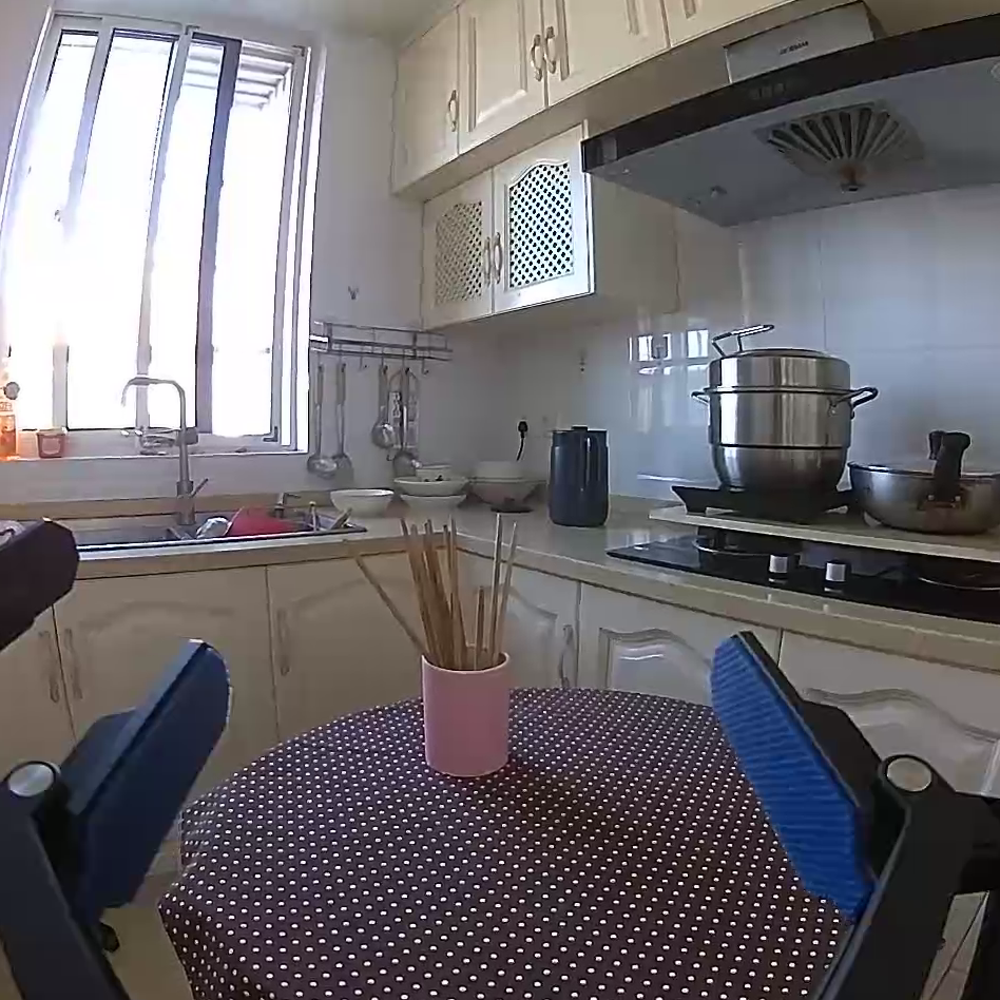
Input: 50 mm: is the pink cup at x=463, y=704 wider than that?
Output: yep
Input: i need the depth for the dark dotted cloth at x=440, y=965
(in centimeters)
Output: around 31.0 cm
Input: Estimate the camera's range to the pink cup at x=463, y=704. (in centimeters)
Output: around 54.6 cm
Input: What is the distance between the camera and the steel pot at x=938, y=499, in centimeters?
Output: around 72.7 cm
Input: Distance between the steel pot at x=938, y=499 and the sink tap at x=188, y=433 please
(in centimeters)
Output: around 156.0 cm
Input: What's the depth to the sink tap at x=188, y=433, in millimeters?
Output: around 1509 mm
